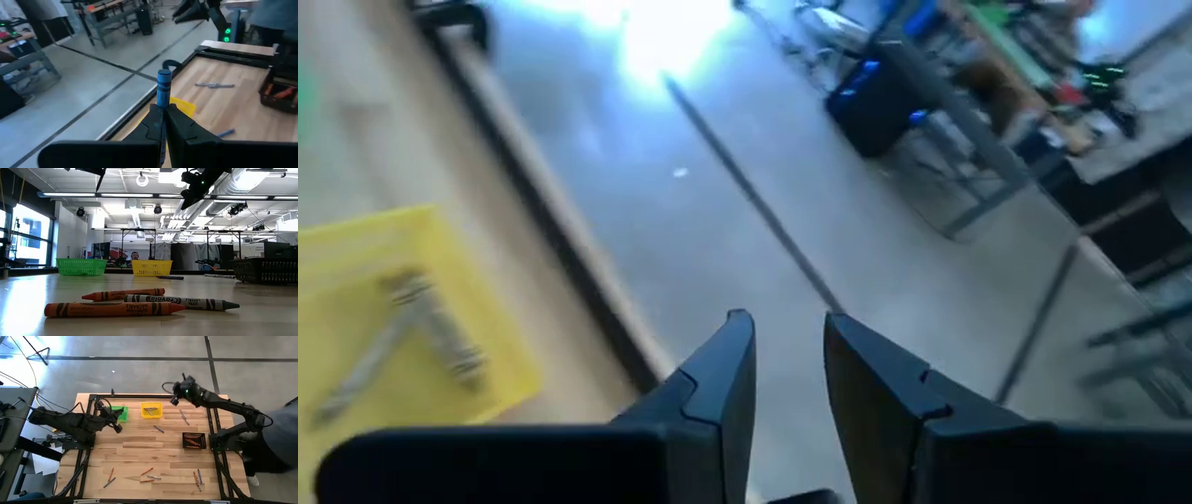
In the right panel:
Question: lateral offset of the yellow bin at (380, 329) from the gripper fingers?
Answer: Left: 26.0 centimeters

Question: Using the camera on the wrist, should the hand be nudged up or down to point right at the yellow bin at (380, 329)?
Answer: Down

